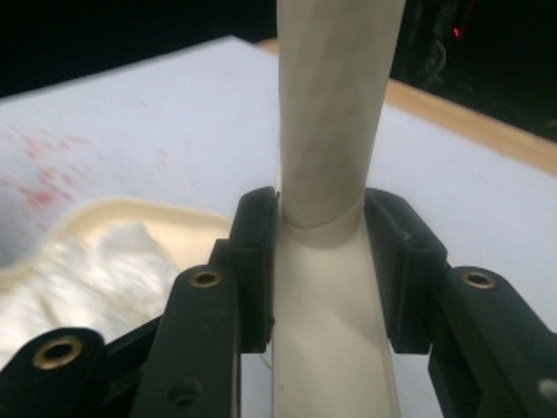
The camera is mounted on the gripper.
What distance separates the point at (342, 279) from the dustpan at (120, 216) (metres)? Roughly is fine. Tell me briefly. -> I get 0.22m.
Need the farther of the point at (533, 89) and the dustpan at (120, 216) from the camera. Tell me briefly. -> That's the point at (533, 89).
Quick check: how far is the point at (493, 143) from the point at (105, 377) (metres)? Roughly is fine. Tell me briefly. -> I'd say 0.42m.
